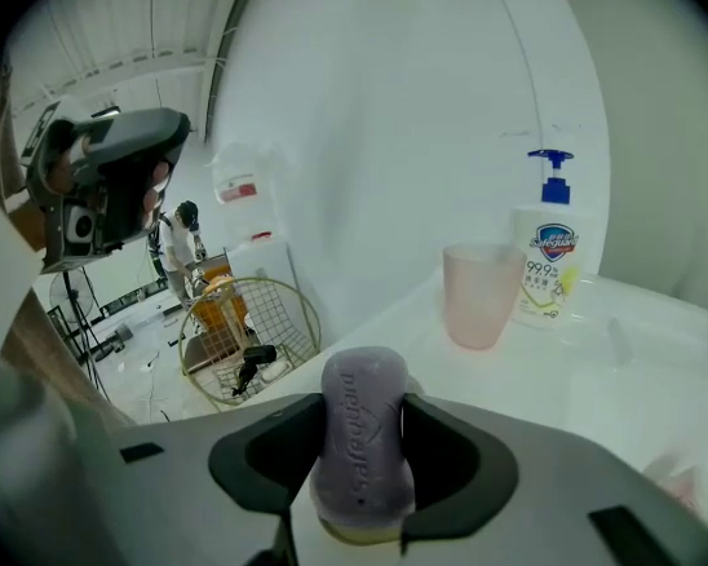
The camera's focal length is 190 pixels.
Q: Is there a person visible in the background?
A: Yes, on the left side.
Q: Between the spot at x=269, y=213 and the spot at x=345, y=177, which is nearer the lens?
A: the spot at x=345, y=177
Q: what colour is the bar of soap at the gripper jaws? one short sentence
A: The bar of soap is light purple.
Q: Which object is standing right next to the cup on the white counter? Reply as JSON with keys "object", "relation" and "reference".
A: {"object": "pump bottle", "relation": "next to", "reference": "cup"}
